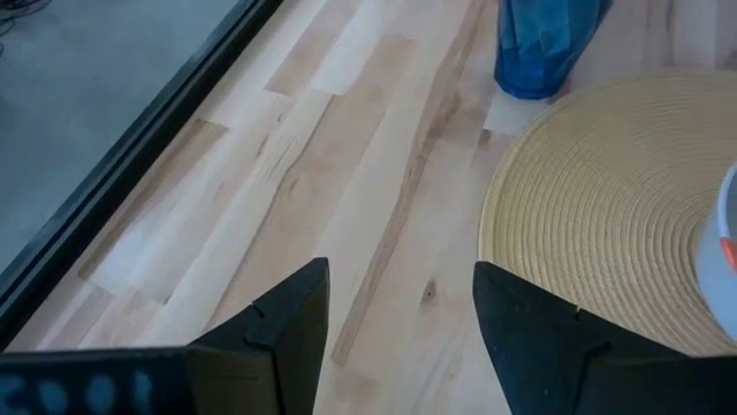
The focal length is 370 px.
Is the camera more than 200 millimetres away from the blue cup at [541, 46]? (Y/N)
Answer:
Y.
Please estimate how far the surface at [545, 382] lies from the blue cup at [541, 46]. A rough figure will do. Don't use digits.
Answer:
Two hundred eighty-nine millimetres.
Distance to the surface at [39, 163] exceeds distance to the surface at [431, 281] by how much? A rough figure will do. Don't use digits.
Answer:
One thousand three hundred twenty-nine millimetres.
Could you estimate how far the surface at [438, 276] is from the camera? A rough figure will do. Don't use digits.
Answer:
Two hundred sixty-eight millimetres.
i need the depth for the surface at [154, 161]
A rough figure will do. Don't use digits.
Answer:
Three hundred forty-seven millimetres.
